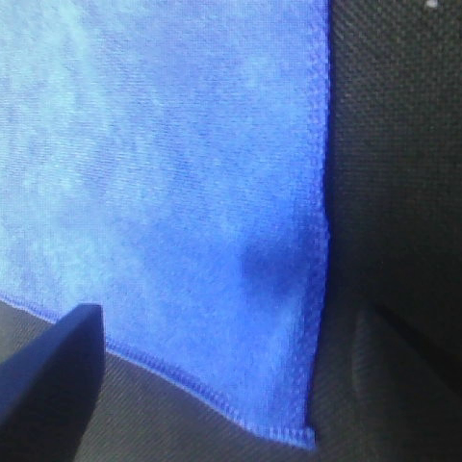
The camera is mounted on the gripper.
### Specify the displacement of the fingertips to the towel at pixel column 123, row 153, resolved along the gripper's left-right, up-down and forward-back axes. Round it.
Travel 1 inch to the left, 1 inch up and 3 inches forward.

